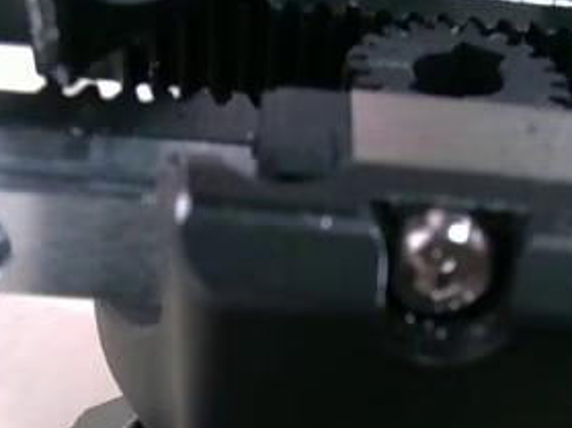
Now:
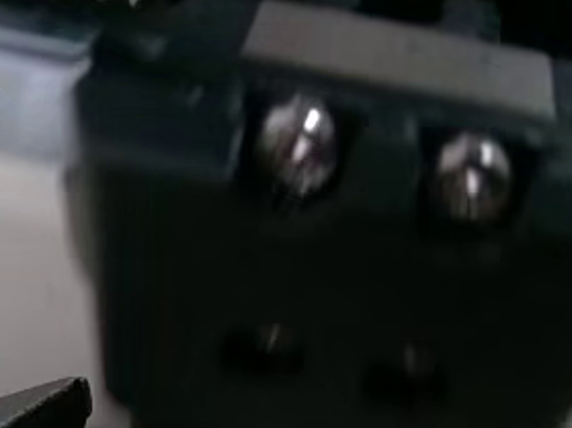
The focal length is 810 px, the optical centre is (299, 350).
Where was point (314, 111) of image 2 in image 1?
moved
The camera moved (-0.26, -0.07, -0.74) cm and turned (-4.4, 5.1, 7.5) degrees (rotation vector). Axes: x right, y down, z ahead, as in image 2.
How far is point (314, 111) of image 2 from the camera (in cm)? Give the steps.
In image 1: it moved, so can't triangulate
Depth ≈ 5.4 cm
